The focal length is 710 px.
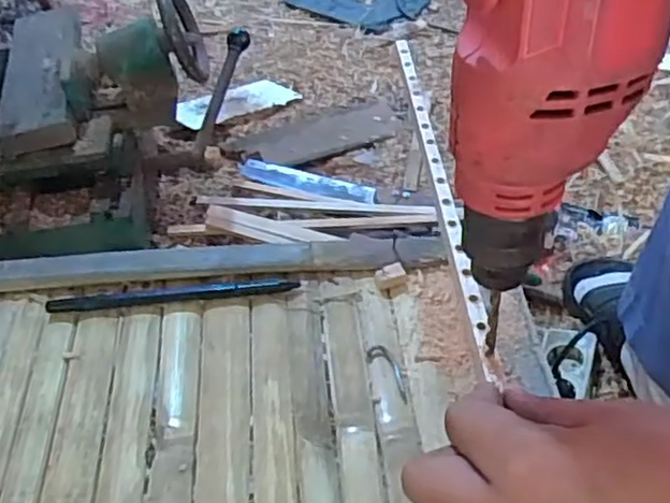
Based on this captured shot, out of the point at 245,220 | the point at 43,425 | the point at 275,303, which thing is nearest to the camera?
the point at 43,425

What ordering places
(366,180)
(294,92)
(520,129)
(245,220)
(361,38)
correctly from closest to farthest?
1. (520,129)
2. (245,220)
3. (366,180)
4. (294,92)
5. (361,38)

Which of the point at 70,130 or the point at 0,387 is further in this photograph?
the point at 70,130

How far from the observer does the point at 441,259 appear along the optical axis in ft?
1.33

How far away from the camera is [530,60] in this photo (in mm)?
218

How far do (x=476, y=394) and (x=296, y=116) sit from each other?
872 millimetres

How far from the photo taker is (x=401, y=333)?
0.37 meters

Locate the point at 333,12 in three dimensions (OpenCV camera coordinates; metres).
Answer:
(-0.003, -0.468, 1.390)

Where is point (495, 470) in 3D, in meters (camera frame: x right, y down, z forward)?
(0.056, 0.077, 0.249)

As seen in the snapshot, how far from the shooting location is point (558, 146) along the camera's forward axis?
9.24 inches

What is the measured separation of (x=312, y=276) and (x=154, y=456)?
0.13 meters

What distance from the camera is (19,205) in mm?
803

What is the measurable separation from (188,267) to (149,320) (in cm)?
3.8

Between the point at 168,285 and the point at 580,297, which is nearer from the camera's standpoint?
the point at 168,285

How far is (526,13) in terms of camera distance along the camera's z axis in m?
0.21

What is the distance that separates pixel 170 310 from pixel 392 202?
58.5 cm

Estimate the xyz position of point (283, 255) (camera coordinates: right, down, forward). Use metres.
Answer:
(-0.029, 0.002, 0.407)

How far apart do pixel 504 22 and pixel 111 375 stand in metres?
0.25

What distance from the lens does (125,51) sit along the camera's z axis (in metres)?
0.78

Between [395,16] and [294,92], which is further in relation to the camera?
[395,16]

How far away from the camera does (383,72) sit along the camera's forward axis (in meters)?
1.24

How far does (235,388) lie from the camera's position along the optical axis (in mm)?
348

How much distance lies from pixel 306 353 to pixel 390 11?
44.76 inches
